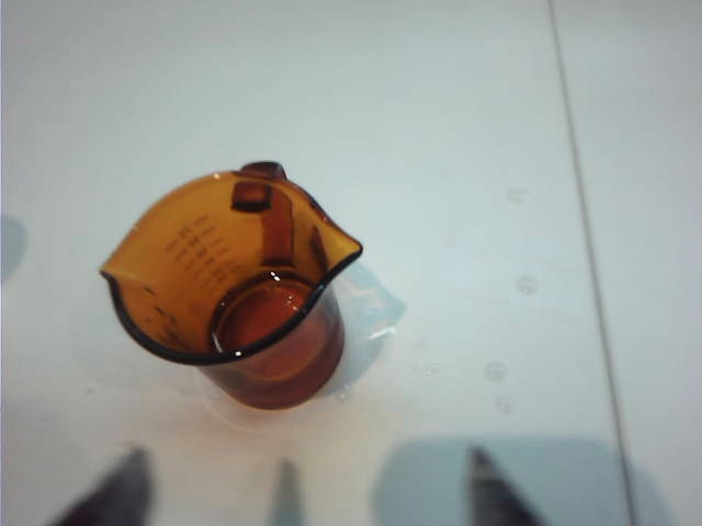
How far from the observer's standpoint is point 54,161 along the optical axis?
9.66 inches

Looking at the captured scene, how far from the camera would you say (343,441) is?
0.543ft

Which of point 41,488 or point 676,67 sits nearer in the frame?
point 41,488

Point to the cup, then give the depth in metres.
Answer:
[236,295], 0.186 metres

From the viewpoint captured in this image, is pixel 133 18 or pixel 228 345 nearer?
pixel 228 345

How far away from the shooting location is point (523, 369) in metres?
0.171

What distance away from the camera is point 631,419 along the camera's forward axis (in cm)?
15.9

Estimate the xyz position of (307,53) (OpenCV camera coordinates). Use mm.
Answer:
(-26, -111, 266)

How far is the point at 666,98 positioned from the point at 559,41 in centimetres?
5.8

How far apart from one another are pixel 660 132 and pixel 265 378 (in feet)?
0.632

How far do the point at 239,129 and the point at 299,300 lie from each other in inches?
4.03

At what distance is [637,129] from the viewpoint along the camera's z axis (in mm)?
216

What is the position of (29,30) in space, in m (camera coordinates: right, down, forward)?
(-0.201, -0.142, 0.305)

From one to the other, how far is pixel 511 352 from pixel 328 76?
0.541 feet

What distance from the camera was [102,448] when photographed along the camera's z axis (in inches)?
6.82

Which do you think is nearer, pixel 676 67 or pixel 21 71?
pixel 676 67

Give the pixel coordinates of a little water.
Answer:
[269, 313]

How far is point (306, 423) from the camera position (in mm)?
170

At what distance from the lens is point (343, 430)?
0.549ft
